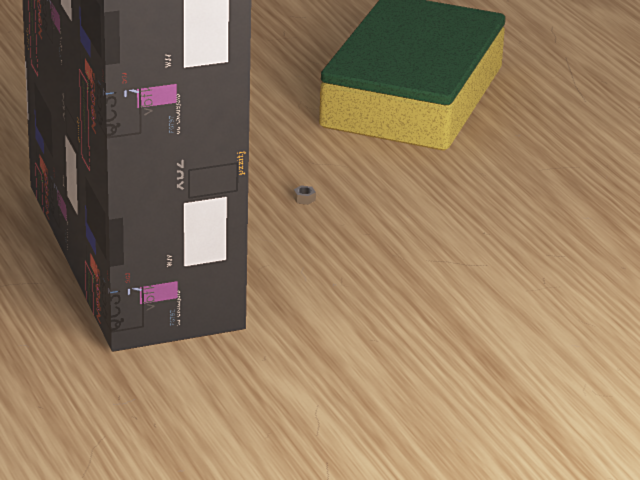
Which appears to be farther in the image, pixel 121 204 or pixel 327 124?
pixel 327 124

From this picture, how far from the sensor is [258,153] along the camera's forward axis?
3.554 ft

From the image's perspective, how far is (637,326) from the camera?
3.133ft

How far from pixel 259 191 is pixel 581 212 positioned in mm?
158

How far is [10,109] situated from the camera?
3.662 feet

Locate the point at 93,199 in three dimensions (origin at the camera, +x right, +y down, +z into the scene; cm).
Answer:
(-9.7, -1.7, 91.2)

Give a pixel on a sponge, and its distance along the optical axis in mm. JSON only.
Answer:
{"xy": [412, 72], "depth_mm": 1095}

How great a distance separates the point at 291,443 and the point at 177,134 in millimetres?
136

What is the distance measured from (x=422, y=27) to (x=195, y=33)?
0.304 meters

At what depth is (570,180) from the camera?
1.069m

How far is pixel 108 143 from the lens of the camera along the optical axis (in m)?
0.871

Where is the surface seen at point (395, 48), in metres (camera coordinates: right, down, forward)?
(0.040, -0.101, 1.119)

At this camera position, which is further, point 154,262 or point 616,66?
point 616,66

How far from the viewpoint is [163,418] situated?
2.897ft

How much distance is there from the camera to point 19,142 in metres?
1.085

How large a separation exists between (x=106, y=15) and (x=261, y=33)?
36.9cm

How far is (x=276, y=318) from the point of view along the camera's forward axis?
0.951 metres

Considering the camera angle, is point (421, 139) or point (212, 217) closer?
point (212, 217)
